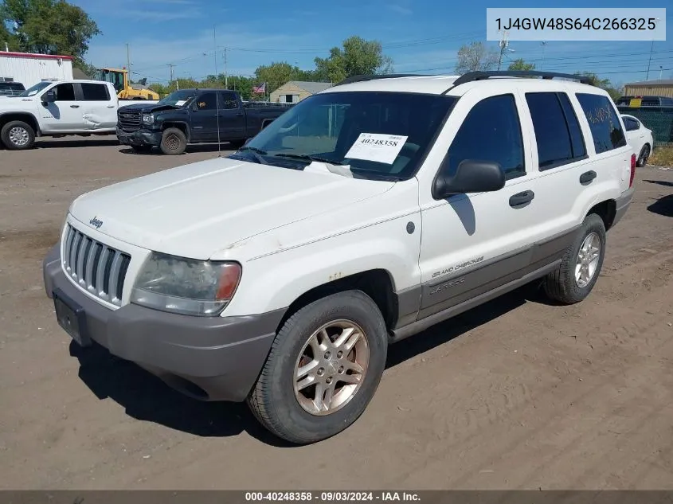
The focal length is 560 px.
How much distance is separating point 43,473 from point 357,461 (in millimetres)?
1546

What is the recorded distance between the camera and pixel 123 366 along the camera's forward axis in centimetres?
377

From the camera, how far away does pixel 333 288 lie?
2963mm

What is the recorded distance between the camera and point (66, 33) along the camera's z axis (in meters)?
65.4

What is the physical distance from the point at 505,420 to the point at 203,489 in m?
1.74

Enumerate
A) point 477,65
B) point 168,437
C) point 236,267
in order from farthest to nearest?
point 477,65
point 168,437
point 236,267

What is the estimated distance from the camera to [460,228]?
3459 mm

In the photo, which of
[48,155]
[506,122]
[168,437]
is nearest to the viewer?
[168,437]

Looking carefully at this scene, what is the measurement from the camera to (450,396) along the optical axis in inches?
138

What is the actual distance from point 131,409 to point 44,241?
13.5 ft

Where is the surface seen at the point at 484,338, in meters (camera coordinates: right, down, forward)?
(1.15, 0.67, 4.36)

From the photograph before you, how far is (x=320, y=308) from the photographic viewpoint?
281 centimetres

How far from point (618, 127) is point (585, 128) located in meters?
0.86

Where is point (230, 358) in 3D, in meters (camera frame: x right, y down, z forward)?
(-0.48, 0.48, 2.52)

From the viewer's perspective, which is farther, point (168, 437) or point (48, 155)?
point (48, 155)

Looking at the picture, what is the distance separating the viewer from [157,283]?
2.59 meters

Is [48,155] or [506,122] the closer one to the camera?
[506,122]

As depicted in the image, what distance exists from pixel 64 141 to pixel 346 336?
68.3ft

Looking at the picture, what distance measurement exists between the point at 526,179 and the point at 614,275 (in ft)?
8.72

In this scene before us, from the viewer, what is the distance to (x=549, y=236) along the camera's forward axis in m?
4.26

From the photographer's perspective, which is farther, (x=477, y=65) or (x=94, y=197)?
(x=477, y=65)

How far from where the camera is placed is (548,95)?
4.38 meters

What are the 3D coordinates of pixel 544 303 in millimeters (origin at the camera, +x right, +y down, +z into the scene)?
(1894, 472, 5117)
